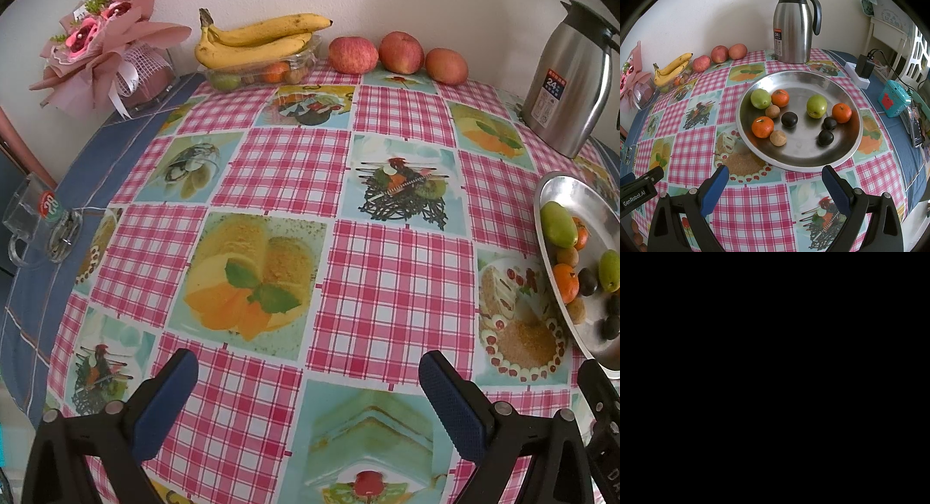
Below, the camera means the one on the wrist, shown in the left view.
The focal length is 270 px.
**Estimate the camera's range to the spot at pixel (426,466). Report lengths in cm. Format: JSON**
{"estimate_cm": 12.4}

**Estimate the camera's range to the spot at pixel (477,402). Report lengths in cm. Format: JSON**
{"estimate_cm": 6.2}

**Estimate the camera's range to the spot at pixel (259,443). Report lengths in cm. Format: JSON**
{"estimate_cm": 14.5}

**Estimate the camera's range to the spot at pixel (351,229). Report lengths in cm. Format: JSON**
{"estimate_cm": 21.9}

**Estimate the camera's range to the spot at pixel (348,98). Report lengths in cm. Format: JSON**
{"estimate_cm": 31.1}

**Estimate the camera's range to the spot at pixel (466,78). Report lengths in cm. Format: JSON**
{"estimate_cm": 31.8}

